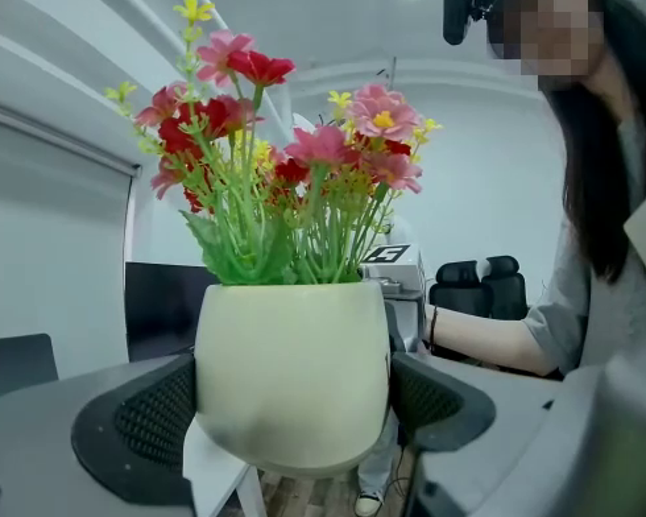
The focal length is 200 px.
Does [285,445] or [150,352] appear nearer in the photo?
[285,445]

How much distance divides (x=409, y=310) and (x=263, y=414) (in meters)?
0.173

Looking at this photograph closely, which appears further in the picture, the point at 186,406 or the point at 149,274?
the point at 149,274

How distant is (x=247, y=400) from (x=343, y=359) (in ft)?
0.132

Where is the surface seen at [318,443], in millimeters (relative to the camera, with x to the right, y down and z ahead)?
(0, 72, 60)

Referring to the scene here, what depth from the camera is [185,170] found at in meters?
0.076

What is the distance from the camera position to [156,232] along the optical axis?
749mm

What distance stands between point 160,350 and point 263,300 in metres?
0.751

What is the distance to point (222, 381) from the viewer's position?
6.6cm

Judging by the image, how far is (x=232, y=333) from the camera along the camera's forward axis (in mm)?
68

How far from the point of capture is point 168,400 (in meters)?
0.053

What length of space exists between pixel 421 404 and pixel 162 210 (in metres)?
1.128

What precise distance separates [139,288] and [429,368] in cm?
71.6

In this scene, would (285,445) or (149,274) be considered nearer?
(285,445)

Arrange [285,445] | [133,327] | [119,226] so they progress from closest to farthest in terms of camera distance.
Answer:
1. [285,445]
2. [133,327]
3. [119,226]

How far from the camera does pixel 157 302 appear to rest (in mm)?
526

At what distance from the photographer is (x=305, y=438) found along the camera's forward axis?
60mm

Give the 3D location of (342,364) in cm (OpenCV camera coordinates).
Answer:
(0.8, 4.0, 6.9)

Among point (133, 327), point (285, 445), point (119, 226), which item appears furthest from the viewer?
point (119, 226)

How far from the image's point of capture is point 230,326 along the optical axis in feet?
0.225

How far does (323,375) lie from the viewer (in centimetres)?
6.6

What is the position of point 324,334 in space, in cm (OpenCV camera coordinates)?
(0.1, 2.7, 6.9)

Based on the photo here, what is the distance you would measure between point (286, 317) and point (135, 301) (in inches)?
26.31
